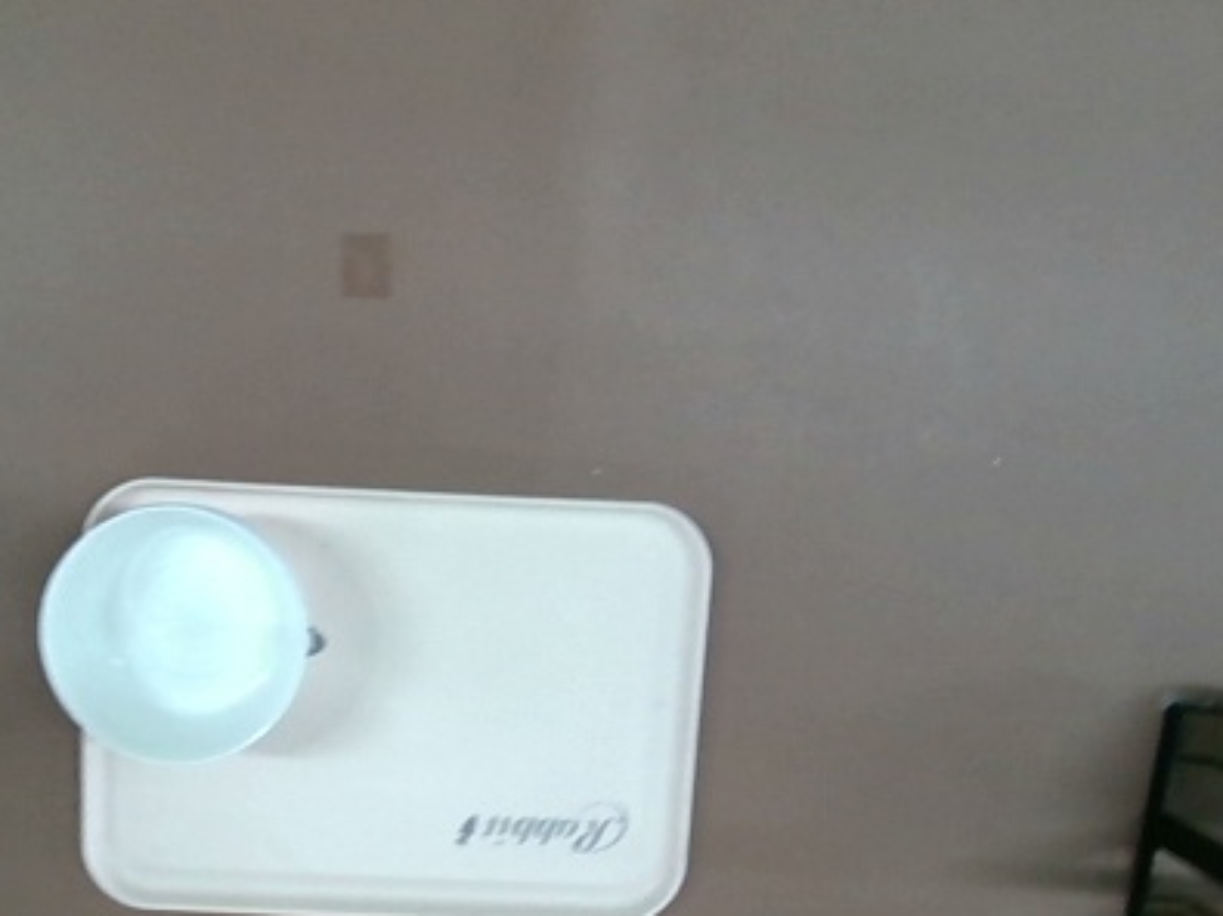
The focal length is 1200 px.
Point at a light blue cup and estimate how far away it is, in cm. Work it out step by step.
Location: (178, 635)
Opposite edges: (47, 676), (299, 592)
Apparent size = √((299 - 47)² + (676 - 592)²) = 266 px
Real size ≈ 12.1 cm
Depth = focal length × real size / apparent size = 1200 × 12.1 / 266 = 54.6 cm
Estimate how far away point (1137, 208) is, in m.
0.58
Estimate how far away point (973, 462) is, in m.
0.59
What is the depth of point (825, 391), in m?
0.59
